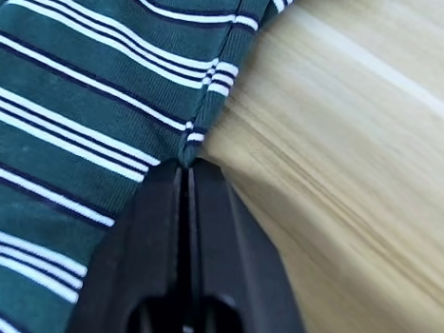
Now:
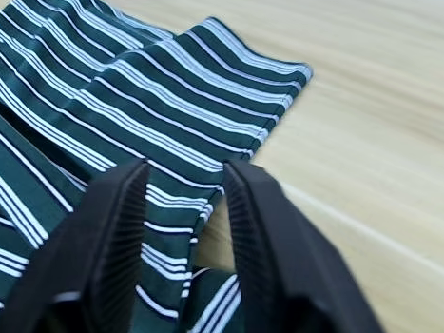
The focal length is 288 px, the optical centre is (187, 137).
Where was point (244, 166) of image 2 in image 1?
on the gripper
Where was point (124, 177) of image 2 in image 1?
on the gripper
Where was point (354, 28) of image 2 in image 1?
out of view
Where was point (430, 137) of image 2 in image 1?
out of view
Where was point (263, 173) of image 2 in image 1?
on the gripper
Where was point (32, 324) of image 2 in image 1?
on the gripper
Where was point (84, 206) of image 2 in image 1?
on the gripper
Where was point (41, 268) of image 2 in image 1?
on the gripper
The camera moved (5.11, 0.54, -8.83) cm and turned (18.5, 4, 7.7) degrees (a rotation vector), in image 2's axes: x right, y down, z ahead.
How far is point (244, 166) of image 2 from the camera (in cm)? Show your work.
In image 1: it moves with the camera, so can't triangulate
Estimated depth ≈ 9.1 cm
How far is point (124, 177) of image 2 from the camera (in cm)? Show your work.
In image 1: it moves with the camera, so can't triangulate
Estimated depth ≈ 8.2 cm
